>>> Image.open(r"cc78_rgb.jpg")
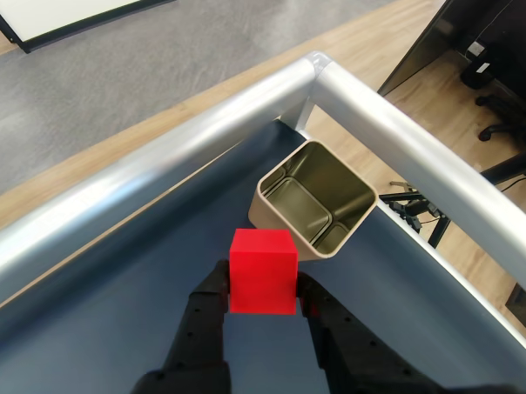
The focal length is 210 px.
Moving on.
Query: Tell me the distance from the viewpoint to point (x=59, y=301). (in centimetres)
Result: 16.6 cm.
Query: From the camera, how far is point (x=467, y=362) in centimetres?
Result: 21.7 cm.
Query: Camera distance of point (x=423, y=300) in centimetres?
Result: 22.0 cm.
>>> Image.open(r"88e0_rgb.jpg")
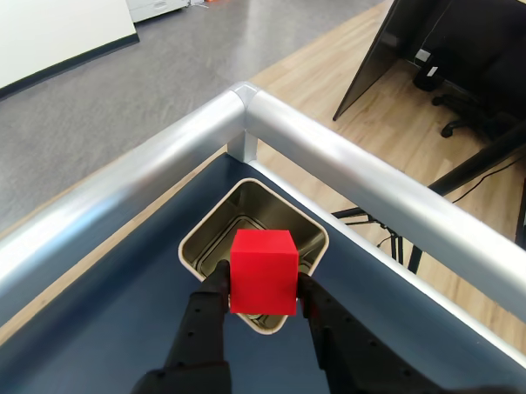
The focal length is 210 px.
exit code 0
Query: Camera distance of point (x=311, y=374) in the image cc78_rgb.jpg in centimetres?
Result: 19.7 cm.
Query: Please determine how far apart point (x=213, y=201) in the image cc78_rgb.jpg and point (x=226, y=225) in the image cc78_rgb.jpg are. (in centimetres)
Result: 2.7 cm.
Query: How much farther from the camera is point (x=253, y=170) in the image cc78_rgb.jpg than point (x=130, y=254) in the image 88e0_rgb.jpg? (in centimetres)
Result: 4.2 cm.
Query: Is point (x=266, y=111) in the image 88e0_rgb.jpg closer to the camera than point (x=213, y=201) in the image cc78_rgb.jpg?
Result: Yes.
